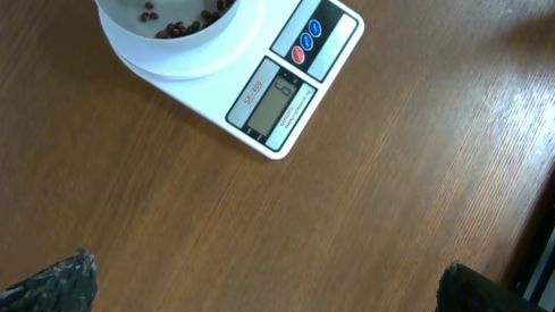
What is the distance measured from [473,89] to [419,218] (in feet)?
0.429

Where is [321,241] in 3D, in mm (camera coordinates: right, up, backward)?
(39, -76, -329)

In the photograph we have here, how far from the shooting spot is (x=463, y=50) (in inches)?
13.58

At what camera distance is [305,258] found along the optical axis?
0.328 metres

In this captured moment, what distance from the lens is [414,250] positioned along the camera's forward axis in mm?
328

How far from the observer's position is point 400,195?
332mm

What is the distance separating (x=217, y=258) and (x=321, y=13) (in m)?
0.238

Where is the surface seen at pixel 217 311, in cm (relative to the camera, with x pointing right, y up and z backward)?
(-5.3, -13.7, -32.4)

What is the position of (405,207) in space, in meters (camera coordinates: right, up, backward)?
(0.115, -0.046, -0.331)

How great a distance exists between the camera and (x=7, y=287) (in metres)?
0.328

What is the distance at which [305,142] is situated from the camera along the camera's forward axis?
33.8 centimetres

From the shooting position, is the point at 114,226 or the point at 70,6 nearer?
the point at 114,226

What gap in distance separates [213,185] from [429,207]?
0.195 meters

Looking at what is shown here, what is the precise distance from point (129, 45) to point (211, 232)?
175 millimetres

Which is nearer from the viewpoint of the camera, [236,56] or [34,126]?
[236,56]

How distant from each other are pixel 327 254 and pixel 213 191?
0.116m

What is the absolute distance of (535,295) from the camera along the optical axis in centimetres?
31.3

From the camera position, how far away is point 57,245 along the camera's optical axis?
1.087 feet

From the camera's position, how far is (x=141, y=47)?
304mm

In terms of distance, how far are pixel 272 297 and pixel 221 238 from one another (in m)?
0.068
